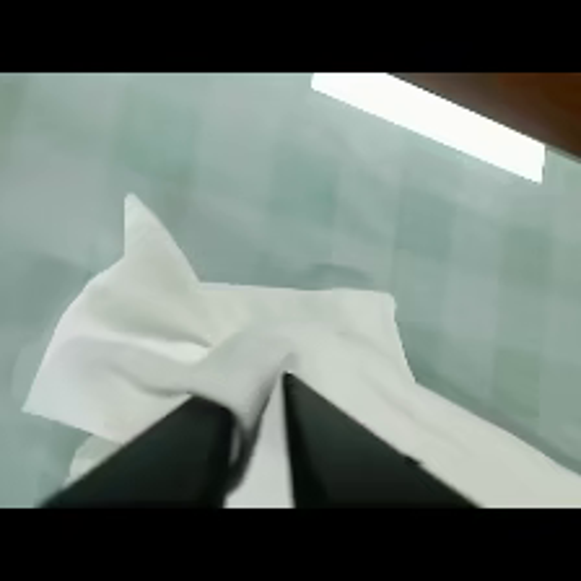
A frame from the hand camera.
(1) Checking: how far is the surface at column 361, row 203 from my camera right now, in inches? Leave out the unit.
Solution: 12.6
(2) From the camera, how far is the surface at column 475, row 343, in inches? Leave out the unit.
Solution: 13.6
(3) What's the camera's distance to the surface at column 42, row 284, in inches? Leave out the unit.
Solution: 10.0
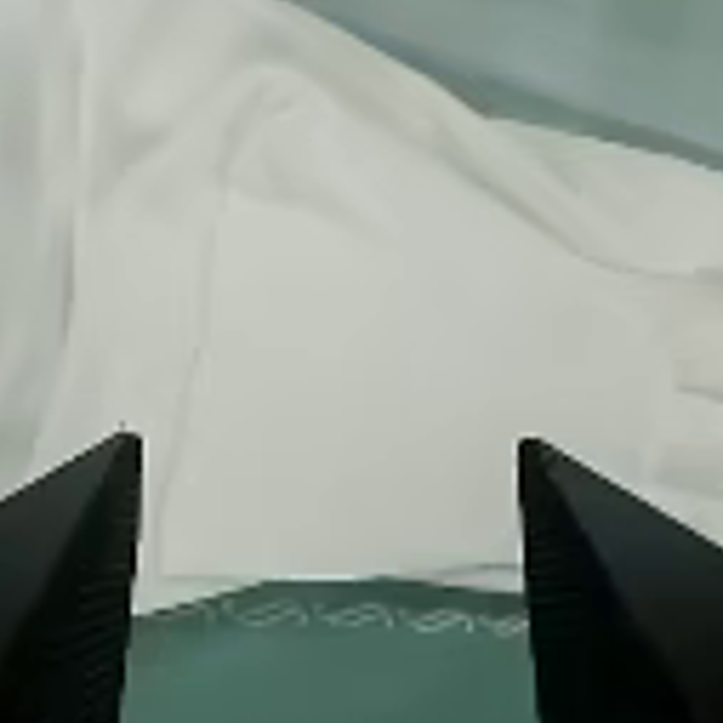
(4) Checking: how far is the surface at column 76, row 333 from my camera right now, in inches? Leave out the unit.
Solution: 15.4
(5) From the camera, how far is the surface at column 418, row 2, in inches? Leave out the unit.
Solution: 16.8
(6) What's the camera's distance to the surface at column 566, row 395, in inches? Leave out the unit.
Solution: 19.4
